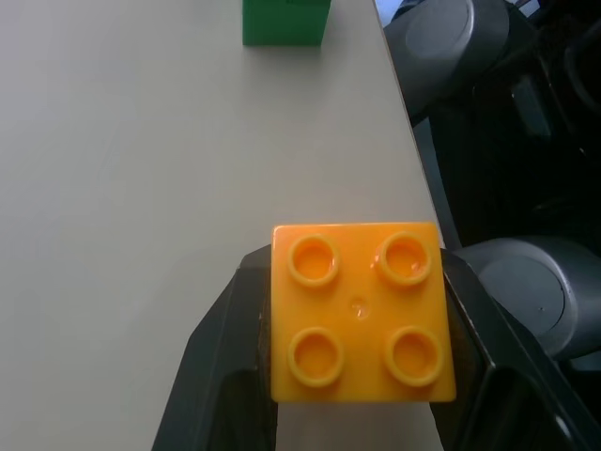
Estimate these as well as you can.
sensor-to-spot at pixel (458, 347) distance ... 7 centimeters
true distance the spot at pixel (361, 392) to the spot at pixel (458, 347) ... 2 centimeters
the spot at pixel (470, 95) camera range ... 32 centimeters
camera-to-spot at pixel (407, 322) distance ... 7 centimeters
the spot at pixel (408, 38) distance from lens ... 32 centimeters
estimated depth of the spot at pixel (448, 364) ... 7 centimeters
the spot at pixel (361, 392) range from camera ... 7 centimeters
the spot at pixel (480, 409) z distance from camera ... 6 centimeters
